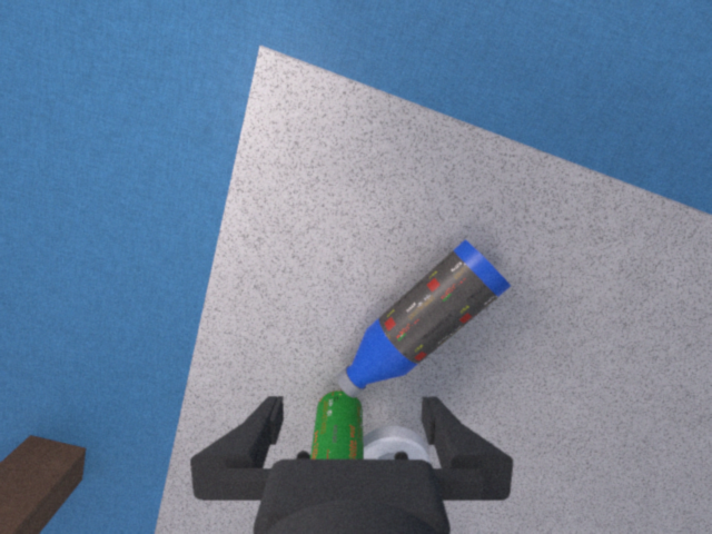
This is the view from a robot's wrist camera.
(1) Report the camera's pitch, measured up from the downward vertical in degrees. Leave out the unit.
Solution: 19
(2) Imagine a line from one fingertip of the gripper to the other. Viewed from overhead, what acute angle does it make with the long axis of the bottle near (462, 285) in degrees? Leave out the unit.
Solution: 46
